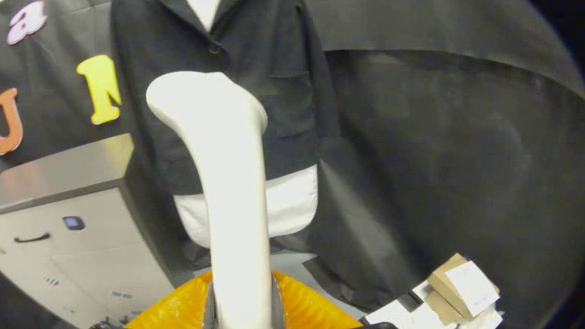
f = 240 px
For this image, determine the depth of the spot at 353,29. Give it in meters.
Roughly 0.636 meters.
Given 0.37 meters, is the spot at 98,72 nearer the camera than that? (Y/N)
N
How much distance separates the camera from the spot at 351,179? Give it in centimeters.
Roughly 97.4 centimeters.
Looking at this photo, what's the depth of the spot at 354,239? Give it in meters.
1.066 meters.
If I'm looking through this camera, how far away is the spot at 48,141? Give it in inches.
The camera is 22.0 inches from the spot at 48,141.
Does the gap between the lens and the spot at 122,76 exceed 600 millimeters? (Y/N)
N
